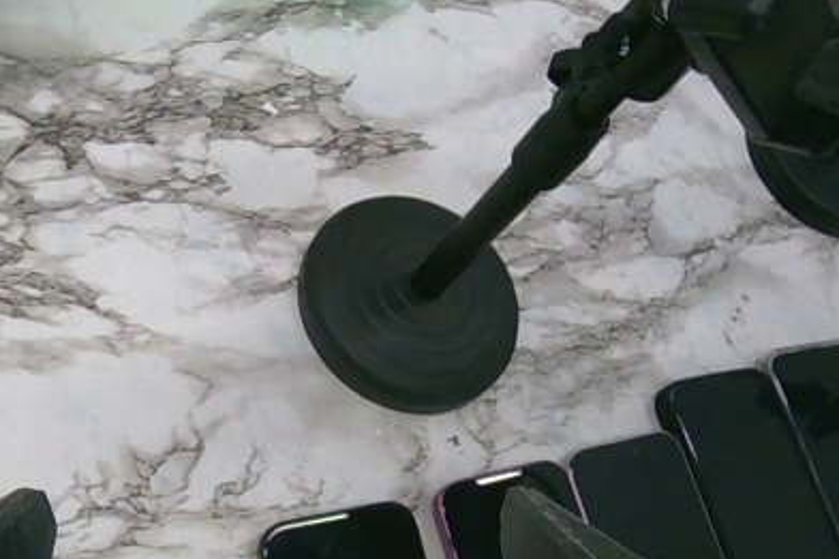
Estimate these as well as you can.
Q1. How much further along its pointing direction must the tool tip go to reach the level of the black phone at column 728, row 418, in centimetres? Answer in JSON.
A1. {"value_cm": 19}

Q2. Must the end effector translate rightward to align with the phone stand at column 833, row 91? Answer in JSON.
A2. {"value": true}

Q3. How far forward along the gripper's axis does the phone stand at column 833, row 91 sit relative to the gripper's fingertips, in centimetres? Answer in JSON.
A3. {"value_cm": 12}

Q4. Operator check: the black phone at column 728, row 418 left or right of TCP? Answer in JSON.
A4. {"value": "right"}

